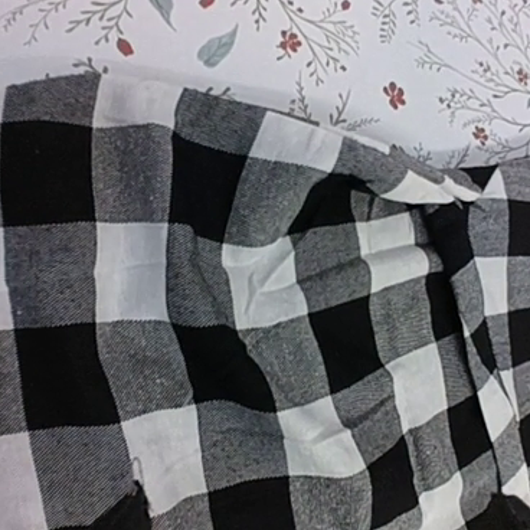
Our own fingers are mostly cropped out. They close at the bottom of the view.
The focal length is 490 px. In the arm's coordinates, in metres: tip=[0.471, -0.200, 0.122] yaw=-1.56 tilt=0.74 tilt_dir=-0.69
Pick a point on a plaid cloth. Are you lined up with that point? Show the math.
Plaid cloth: pixel (225, 304)
Where the gripper would land if lowered straight down: (178, 422)
Gap right in the image ≈ 0.021 m
Gap up in the image ≈ 0.051 m
Image right, in the arm's axes = (cos(yaw), sin(yaw)) = (cos(-1.56), sin(-1.56)) = (0.011, -1.000)
Image up, in the arm's axes = (-sin(yaw), cos(yaw)) = (1.000, 0.011)
Move = gap right · image right + gap up · image up = 0.021 · (0.011, -1.000) + 0.051 · (1.000, 0.011) = (0.051, -0.020) m
New position = tip + move = (0.471, -0.200) + (0.051, -0.020) = (0.522, -0.220) m
Length of the move = √(0.051² + (-0.020)²) = 0.055 m
Lined up (within 0.02 m)? 0.055 ≥ 0.02, so no
